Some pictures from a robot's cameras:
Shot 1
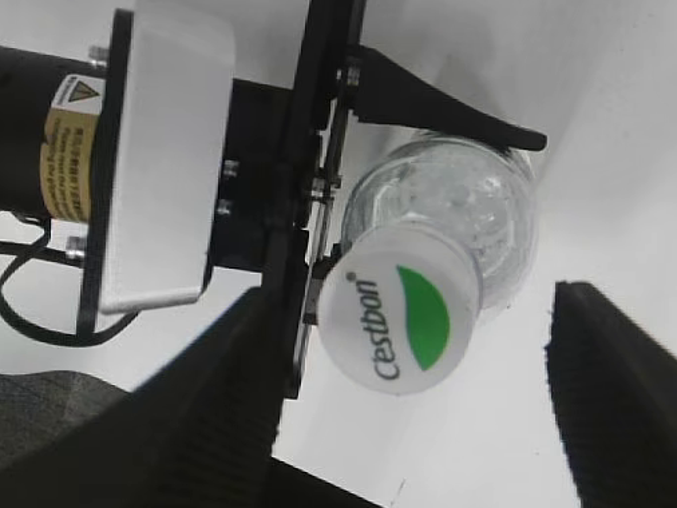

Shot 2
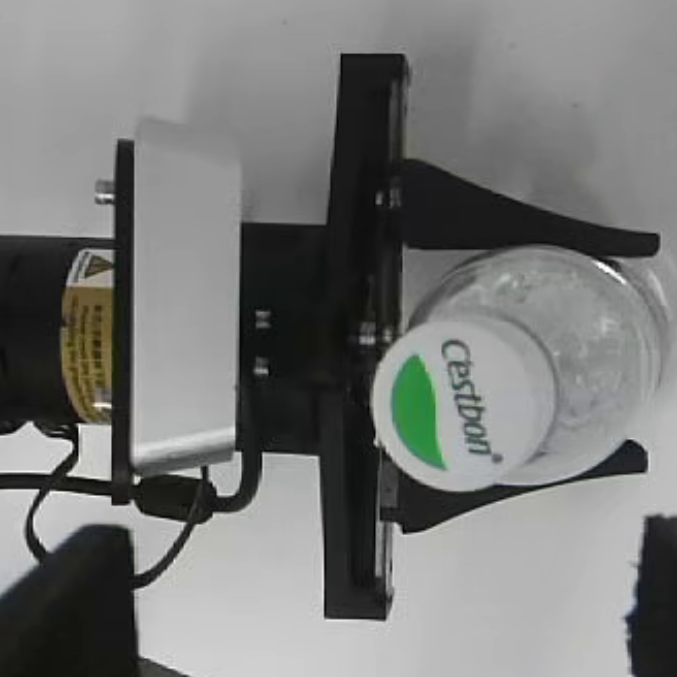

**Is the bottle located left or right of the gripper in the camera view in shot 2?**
right

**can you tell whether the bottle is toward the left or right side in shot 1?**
right

